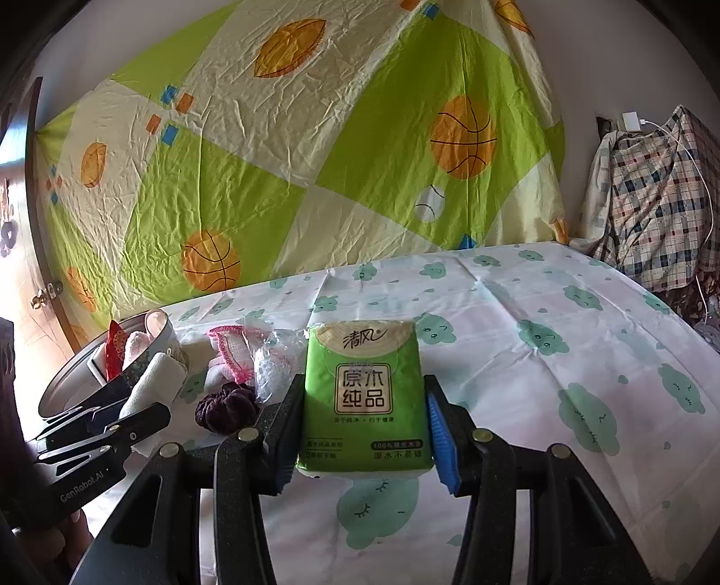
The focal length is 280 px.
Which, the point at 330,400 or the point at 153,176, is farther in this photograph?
the point at 153,176

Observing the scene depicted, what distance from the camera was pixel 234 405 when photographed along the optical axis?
190 millimetres

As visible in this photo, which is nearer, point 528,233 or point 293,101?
point 293,101

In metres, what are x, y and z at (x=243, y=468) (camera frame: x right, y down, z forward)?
(-0.033, 0.043, 0.061)

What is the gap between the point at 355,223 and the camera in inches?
19.93

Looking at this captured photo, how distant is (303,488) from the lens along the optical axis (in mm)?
148

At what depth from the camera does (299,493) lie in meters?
0.145

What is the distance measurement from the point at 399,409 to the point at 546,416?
0.132 metres

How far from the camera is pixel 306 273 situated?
539 mm

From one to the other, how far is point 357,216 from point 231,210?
0.799 ft

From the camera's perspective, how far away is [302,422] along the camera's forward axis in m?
0.097

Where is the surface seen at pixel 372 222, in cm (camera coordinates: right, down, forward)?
(1.7, -16.5, 50.3)

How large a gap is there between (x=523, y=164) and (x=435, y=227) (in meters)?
0.224

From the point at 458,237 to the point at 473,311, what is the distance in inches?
9.97

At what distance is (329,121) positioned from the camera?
392mm

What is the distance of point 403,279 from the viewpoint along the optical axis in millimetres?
432

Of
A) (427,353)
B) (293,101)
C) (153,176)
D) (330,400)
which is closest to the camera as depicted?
(330,400)
